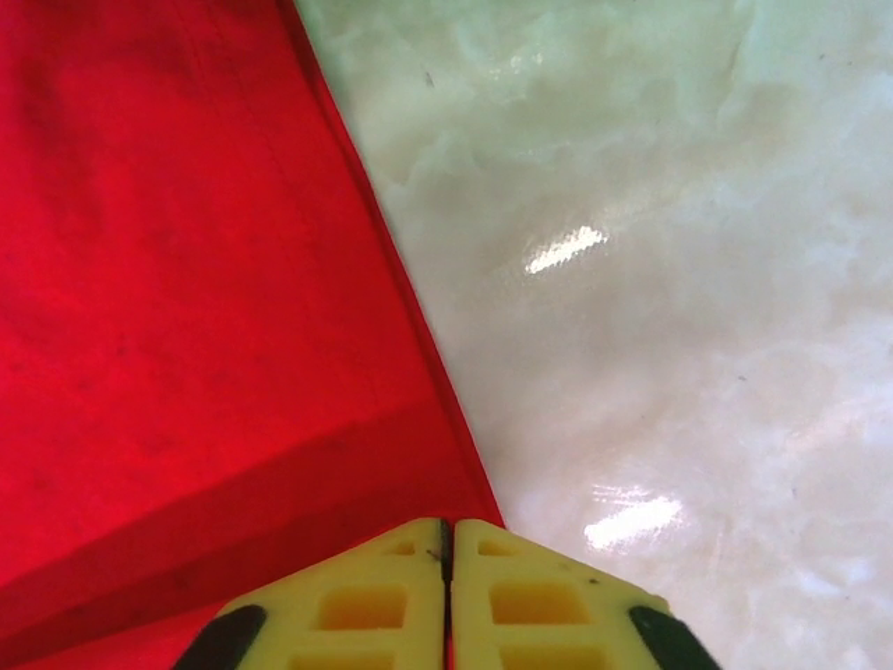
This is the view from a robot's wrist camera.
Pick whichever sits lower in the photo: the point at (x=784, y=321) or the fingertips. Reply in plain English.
In the photo, the fingertips appear lower than the point at (x=784, y=321).
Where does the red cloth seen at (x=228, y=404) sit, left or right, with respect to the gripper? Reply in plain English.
The lateral correction needed for the red cloth seen at (x=228, y=404) is to the left.
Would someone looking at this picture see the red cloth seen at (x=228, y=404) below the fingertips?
No.
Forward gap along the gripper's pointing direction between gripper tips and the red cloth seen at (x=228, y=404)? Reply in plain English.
To be level with the red cloth seen at (x=228, y=404), the gripper must still advance 4.0 cm.
